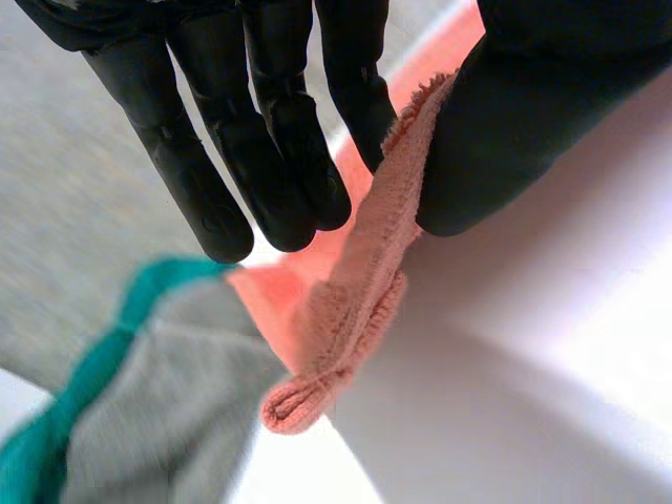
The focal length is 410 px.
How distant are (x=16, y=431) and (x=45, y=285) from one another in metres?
0.313

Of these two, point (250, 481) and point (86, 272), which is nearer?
point (250, 481)

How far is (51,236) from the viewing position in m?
0.544

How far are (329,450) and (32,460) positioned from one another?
0.200m

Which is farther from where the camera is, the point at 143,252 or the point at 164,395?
the point at 143,252

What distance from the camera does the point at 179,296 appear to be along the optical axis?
32.8cm

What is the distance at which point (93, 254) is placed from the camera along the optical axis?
0.570 metres

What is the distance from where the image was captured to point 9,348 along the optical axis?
1.799 ft

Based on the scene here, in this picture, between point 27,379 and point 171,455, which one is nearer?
point 171,455

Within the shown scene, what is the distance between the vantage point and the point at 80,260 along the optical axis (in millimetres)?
564

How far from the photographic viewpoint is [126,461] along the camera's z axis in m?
0.283

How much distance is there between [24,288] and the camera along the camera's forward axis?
1.779 feet

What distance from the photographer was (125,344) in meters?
0.364

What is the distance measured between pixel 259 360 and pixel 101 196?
1.338 ft

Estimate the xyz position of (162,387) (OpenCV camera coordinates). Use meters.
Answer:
(-0.132, 0.100, 0.309)

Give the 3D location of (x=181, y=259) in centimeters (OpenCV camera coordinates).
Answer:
(-18.0, 0.5, 47.6)

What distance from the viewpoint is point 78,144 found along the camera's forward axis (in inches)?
21.16

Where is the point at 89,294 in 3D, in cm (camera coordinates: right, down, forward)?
(-34.8, 5.5, 57.6)

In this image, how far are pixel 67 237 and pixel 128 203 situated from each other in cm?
9.0

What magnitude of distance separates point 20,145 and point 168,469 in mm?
460

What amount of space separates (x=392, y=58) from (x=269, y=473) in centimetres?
66.5
